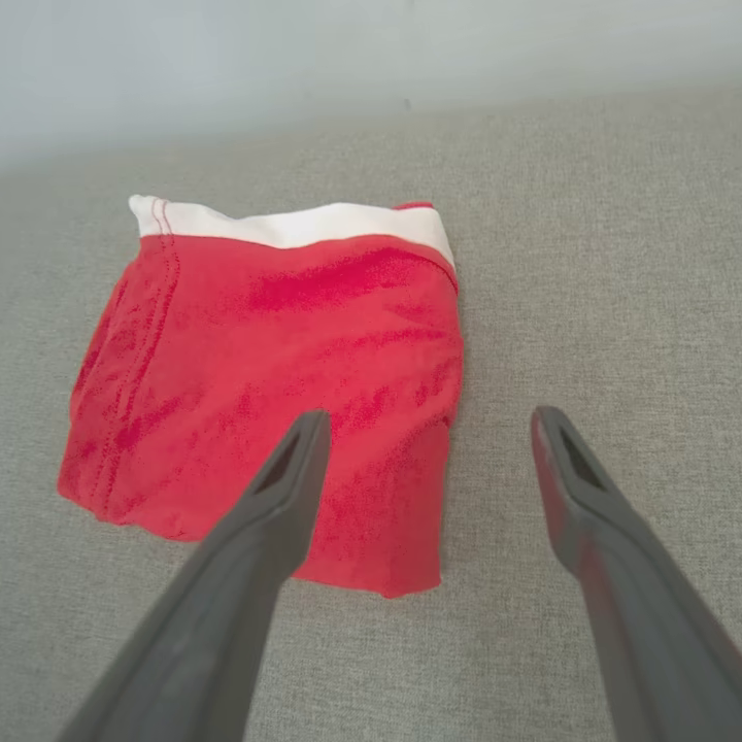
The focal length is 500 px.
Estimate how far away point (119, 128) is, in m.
0.508
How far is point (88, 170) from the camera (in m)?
0.380
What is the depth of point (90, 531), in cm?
25.4
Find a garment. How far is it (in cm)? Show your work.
Position in the image: (272, 381)
Edges: (81, 363), (456, 405)
Size in pixels = √((456 - 81)² + (405 - 363)²) = 377 px
Actual size ≈ 16.7 cm
Distance = focal length · actual size / size in pixels = 500 · 16.7 / 377 = 22.1 cm
